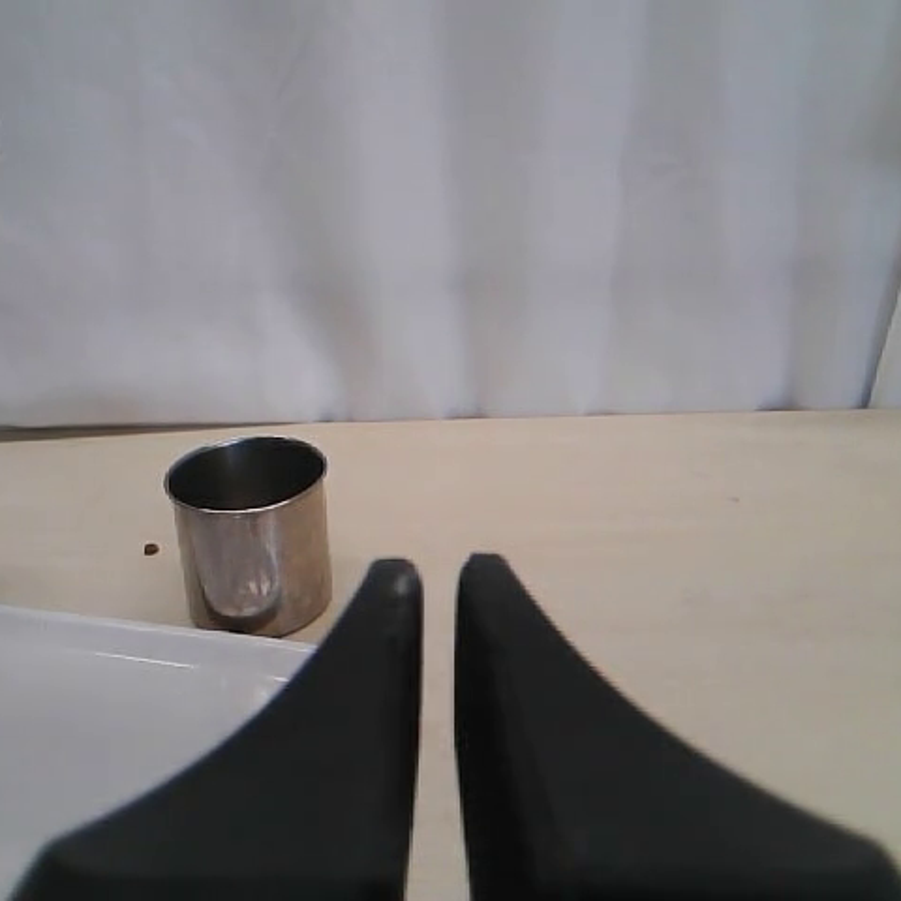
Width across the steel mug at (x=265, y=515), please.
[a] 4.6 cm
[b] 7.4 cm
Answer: b
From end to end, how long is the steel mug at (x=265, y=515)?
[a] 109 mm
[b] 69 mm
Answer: a
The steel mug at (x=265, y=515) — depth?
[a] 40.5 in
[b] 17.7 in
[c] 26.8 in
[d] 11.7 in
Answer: b
